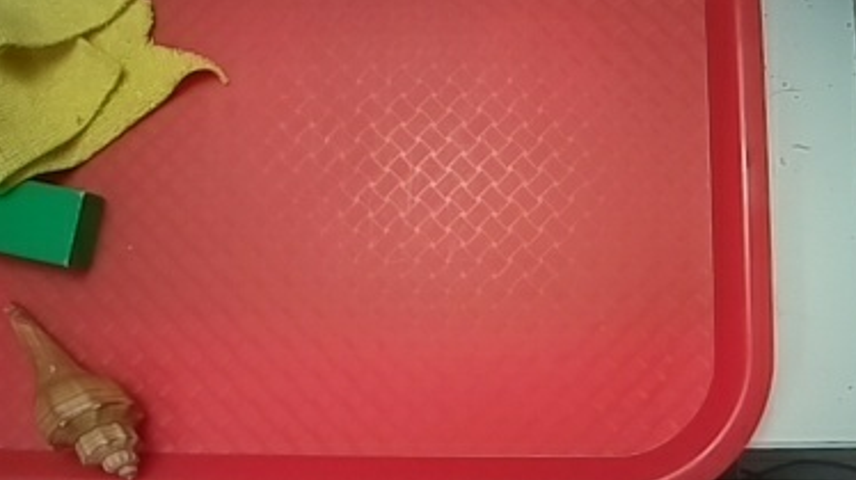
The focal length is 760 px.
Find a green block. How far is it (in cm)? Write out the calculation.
Position in the image: (46, 222)
Edges: (8, 255), (24, 183)
Span in pixels = sqrt((24 - 8)**2 + (255 - 183)**2) = 74 px
Real span ~ 2.8 cm
Depth = focal length * real span / span in pixels = 760 * 2.8 / 74 = 28.8 cm
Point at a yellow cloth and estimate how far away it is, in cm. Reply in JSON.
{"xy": [14, 14], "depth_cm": 28.8}
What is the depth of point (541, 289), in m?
0.280
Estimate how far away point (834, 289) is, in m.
0.283
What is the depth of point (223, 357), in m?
0.281
